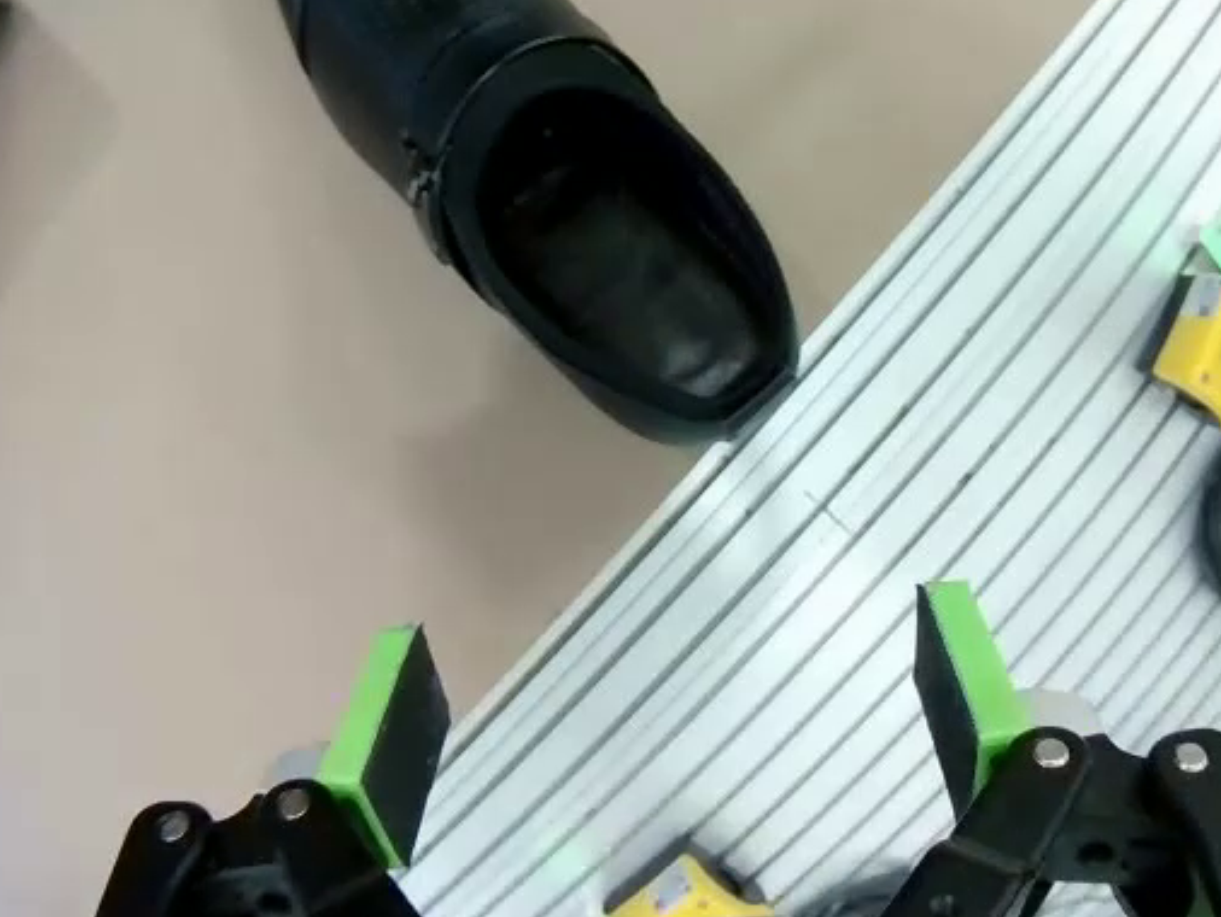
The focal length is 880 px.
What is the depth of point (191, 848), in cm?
8.4
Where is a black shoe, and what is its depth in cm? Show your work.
Pixel: (698, 310)
Edges: (418, 216), (606, 39)
Size in the image = √((606 - 418)² + (216 - 39)²) = 258 px
True size ≈ 7.4 cm
Distance from the camera = focal length × true size / size in the image = 880 × 7.4 / 258 = 25.2 cm
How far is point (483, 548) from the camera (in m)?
0.328
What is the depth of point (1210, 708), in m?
0.562
